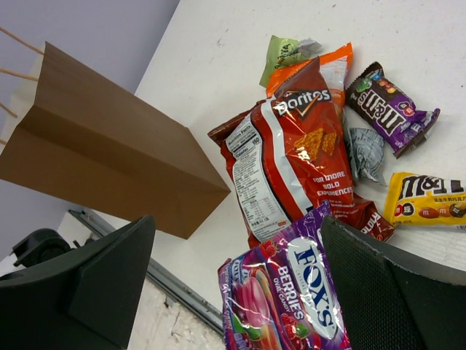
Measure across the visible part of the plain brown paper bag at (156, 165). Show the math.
Physical size ≈ 27.0 cm
Endpoints: (27, 112), (227, 195)
Apparent size = √((227 - 27)² + (195 - 112)²) = 217 px
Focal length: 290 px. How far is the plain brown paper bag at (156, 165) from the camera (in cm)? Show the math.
Distance from the camera = focal length × physical size / apparent size = 290 × 27.0 / 217 = 36.1 cm
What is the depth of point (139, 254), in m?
0.126
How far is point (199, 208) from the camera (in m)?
0.439
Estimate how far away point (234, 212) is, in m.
0.426
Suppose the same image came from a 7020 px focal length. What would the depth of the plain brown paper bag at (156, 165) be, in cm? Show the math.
Distance from the camera = focal length × physical size / apparent size = 7020 × 27.0 / 217 = 873.5 cm
